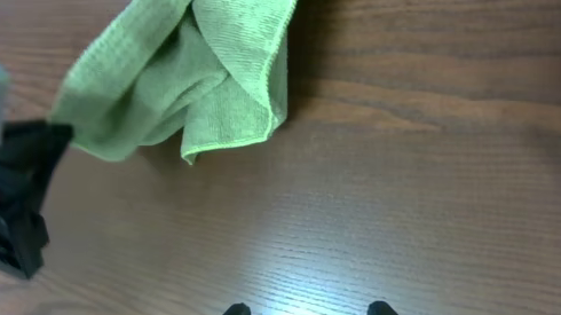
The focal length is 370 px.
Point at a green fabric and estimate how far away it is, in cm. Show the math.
Position in the image: (182, 69)
Edges: (66, 77), (286, 77)
Size in pixels = 286 − 66 = 220 px
True size ≈ 15.3 cm
Depth = focal length × true size / size in pixels = 370 × 15.3 / 220 = 25.7 cm
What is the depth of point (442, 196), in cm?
23.6
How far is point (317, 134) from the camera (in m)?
0.269
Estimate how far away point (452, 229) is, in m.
0.233
